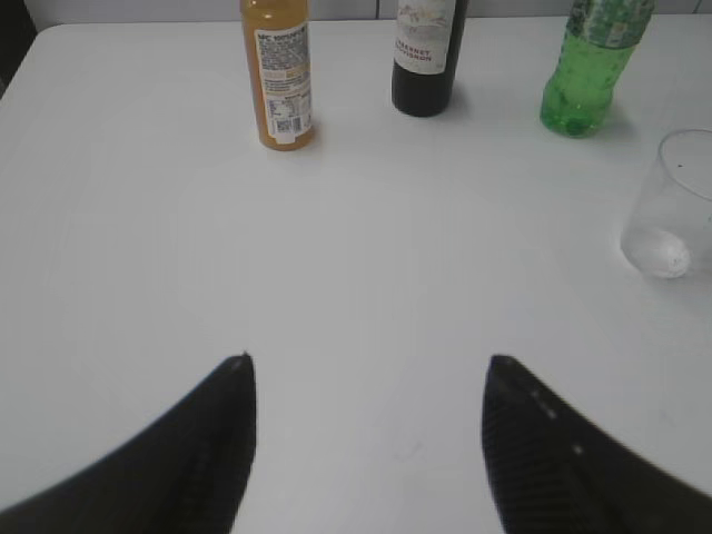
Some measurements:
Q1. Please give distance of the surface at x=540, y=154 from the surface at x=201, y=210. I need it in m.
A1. That's roughly 0.312 metres.

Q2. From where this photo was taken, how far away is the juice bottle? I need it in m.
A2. About 0.443 metres.

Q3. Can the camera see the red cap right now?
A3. no

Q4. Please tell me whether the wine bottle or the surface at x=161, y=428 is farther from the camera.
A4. I think the wine bottle.

